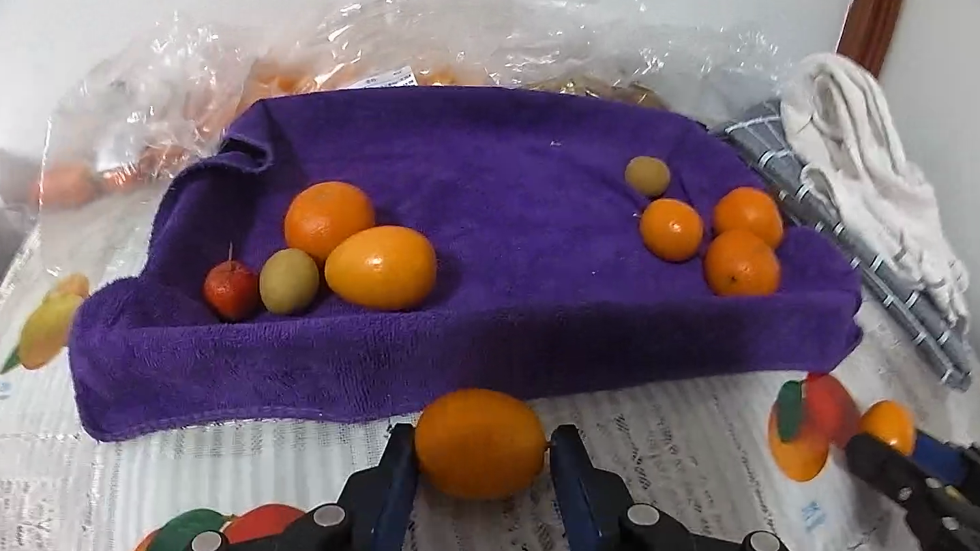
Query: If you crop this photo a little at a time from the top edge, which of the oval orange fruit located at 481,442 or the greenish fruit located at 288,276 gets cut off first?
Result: the greenish fruit
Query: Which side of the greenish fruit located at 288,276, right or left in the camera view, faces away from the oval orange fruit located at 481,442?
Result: left
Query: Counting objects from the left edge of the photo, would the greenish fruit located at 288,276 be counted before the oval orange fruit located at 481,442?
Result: yes
